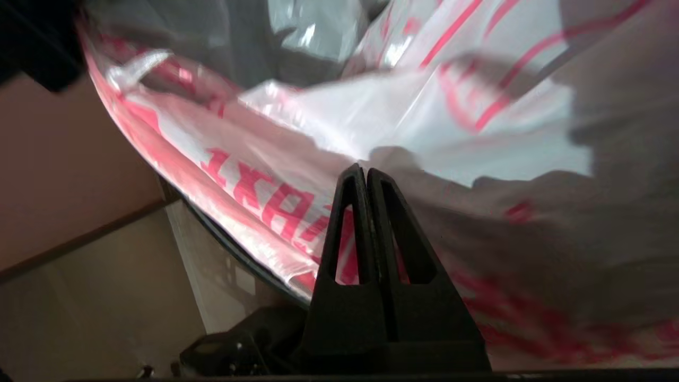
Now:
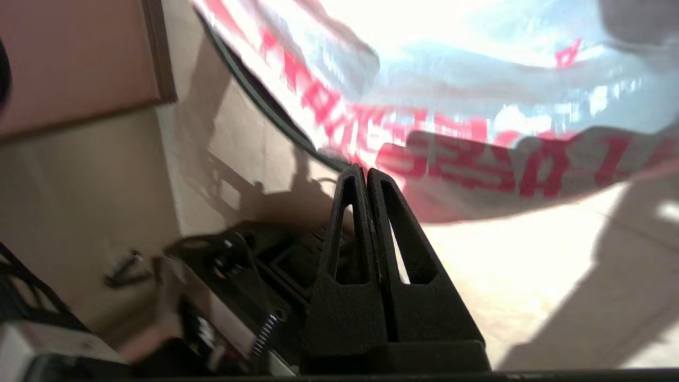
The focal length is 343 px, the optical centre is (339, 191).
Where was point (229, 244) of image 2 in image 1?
[240, 346]
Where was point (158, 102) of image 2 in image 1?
[164, 202]
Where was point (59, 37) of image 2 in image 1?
[73, 162]
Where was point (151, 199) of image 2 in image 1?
[170, 295]
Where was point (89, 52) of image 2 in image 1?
[100, 170]
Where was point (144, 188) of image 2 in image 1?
[163, 285]
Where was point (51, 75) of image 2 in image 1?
[67, 197]
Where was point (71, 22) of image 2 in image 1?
[83, 147]
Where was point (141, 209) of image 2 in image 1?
[162, 307]
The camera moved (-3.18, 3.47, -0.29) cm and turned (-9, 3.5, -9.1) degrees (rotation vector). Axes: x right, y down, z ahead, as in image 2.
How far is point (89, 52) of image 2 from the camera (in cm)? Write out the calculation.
In image 1: (100, 170)
Lens distortion: small
Without the rotation = (100, 170) rotated by (9, -3.5, 9.1) degrees = (70, 70)
Parallax in x = 70 − 89 = -19 px
Pixels from centre = 70 − 339 = -269 px
Depth = (focal length × move right − pixels from centre × move ahead) / parallax = (343 × (-3.18) − (-269) × (-0.29)) / (-19) = (-1090.74 − 78.01) / (-19) = -1168.75 / (-19) = 61.5 cm
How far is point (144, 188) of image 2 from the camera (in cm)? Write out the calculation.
In image 1: (163, 285)
Lens distortion: small
Without the rotation = (163, 285) rotated by (9, -3.5, 9.1) degrees = (132, 201)
Parallax in y = 201 − 188 = 13 px
Pixels from centre = 201 − 191 = 10 px
Depth = (focal length × move down − pixels from centre × move ahead) / parallax = (343 × 3.47 − 10 × (-0.29)) / 13 = (1190.21 − (-2.9)) / 13 = 1193.11 / 13 = 91.8 cm
